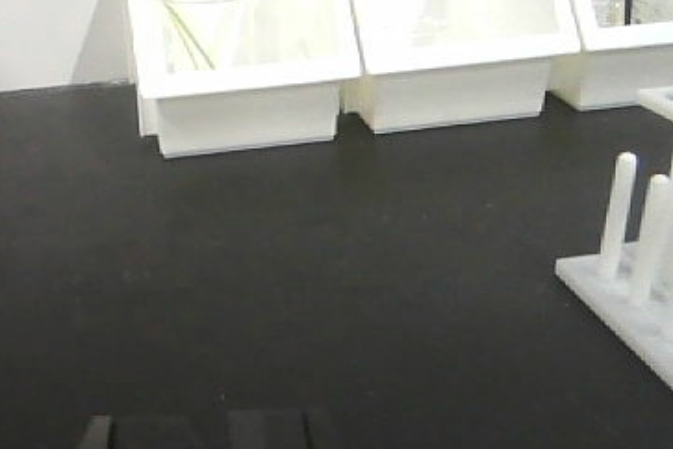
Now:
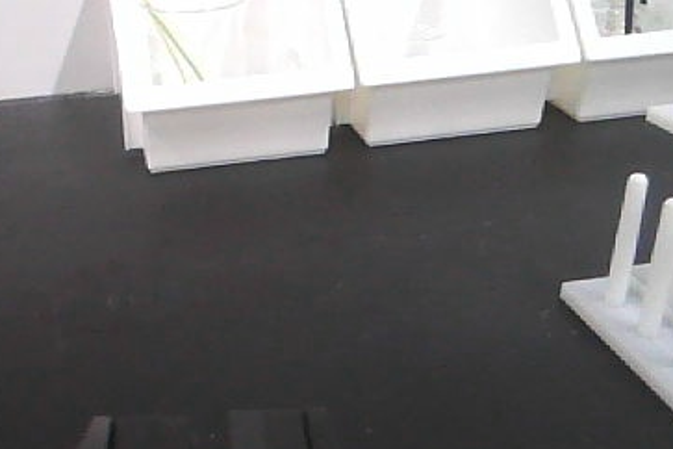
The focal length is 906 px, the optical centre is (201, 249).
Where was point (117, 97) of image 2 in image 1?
[133, 86]
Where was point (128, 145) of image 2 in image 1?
[143, 131]
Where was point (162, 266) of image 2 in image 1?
[176, 244]
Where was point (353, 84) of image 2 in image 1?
[359, 73]
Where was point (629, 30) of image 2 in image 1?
[628, 22]
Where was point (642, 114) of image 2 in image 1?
[641, 103]
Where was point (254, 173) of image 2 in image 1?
[265, 158]
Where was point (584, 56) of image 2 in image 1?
[584, 46]
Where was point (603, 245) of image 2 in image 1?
[597, 225]
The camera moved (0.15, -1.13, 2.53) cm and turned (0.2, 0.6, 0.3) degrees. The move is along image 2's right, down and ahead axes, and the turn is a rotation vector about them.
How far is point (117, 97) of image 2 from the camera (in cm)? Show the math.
Same point in image 1: (133, 86)
Lens distortion: small
Without the rotation = (133, 86) rotated by (-0.2, -0.6, -0.3) degrees = (123, 90)
Parallax in y = 90 - 97 = -7 px, too small to triangulate
Depth by eye ≈ 79.4 cm
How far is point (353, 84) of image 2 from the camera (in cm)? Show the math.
Same point in image 1: (359, 73)
Lens distortion: small
Without the rotation = (359, 73) rotated by (-0.2, -0.6, -0.3) degrees = (348, 76)
Parallax in y = 76 - 84 = -8 px, too small to triangulate
Depth by eye ≈ 60.9 cm
